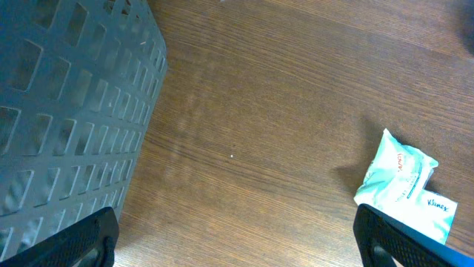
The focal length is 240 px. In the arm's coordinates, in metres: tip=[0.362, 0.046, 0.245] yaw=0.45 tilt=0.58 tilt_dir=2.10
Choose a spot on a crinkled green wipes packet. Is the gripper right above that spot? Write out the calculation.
Crinkled green wipes packet: at (390, 190)
Going straight down, the gripper lands at: (247, 179)
Offset right in the picture ~ 0.184 m
Offset up in the picture ~ -0.011 m
Picture right, in the arm's axes = (cos(yaw), sin(yaw)) = (cos(0.45), sin(0.45)) = (0.900, 0.435)
Picture up, in the arm's axes = (-sin(yaw), cos(yaw)) = (-0.435, 0.900)
Move = offset right * picture right + offset up * picture up = 0.184 * (0.900, 0.435) + (-0.011) * (-0.435, 0.900) = (0.170, 0.070) m
New position = tip + move = (0.362, 0.046) + (0.170, 0.070) = (0.532, 0.116) m
Distance to move = sqrt(0.170**2 + 0.070**2) = 0.184 m
Lined up (within 0.02 m)? 0.184 >= 0.02, so no
